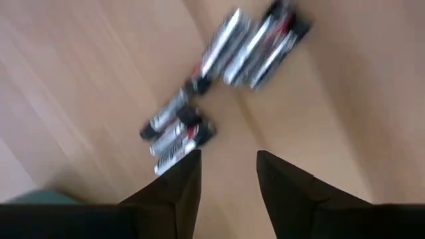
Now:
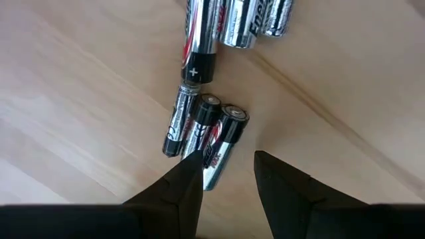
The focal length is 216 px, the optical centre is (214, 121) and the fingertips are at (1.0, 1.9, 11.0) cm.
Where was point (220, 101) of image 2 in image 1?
[202, 113]
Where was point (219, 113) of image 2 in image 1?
[199, 121]
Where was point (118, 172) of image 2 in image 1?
[84, 138]
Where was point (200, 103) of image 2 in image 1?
[188, 108]
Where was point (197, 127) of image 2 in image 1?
[179, 124]
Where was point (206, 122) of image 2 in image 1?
[186, 122]
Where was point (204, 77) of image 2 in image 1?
[201, 91]
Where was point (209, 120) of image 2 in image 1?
[190, 123]
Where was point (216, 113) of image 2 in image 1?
[196, 120]
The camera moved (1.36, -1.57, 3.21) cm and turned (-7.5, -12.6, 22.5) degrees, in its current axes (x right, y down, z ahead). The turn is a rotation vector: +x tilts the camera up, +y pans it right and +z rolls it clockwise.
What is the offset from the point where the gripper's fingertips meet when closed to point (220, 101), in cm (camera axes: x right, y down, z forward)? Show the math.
Match in image 1: (202, 113)
Lens distortion: small
Without the rotation = (202, 113) rotated by (7.5, 12.6, -22.5) degrees = (241, 81)
Parallax in x = 241 - 220 = 21 px
Pixels from centre = 241 - 214 = 27 px
Depth = (focal length · move right - pixels from centre · move ahead) / parallax = (216 · 1.36 - 27 · 3.21) / 21 = (293.76 - 86.67) / 21 = 207.09 / 21 = 9.9 cm
Right of the camera = (x - centre x) · depth / focal length = (220 - 214) · 9.9 / 216 = 0.3 cm
Down from the camera = (y - centre y) · depth / focal length = (101 - 121) · 9.9 / 216 = -0.9 cm
Offset = (right, down, depth) - fingertips = (0.3, -0.9, 9.9) - (1.0, 1.9, 11.0) = (-0.7, -2.8, -1.1) cm
Is that point where the fingertips would close? no
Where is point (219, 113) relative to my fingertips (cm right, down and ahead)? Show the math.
Match in image 1: (199, 121)
Lens distortion: small
Without the rotation = (199, 121) rotated by (7.5, 12.6, -22.5) degrees = (241, 90)
Parallax in y = 90 - 113 = -23 px
Pixels from centre = 90 - 121 = -31 px
Depth = (focal length · move down - pixels from centre · move ahead) / parallax = (216 · (-1.57) - (-31) · 3.21) / (-23) = (-339.12 - (-99.51)) / (-23) = -239.61 / (-23) = 10.4 cm
Right of the camera = (x - centre x) · depth / focal length = (219 - 214) · 10.4 / 216 = 0.2 cm
Down from the camera = (y - centre y) · depth / focal length = (113 - 121) · 10.4 / 216 = -0.4 cm
Offset = (right, down, depth) - fingertips = (0.2, -0.4, 10.4) - (1.0, 1.9, 11.0) = (-0.8, -2.3, -0.6) cm
Is that point where the fingertips would close? no
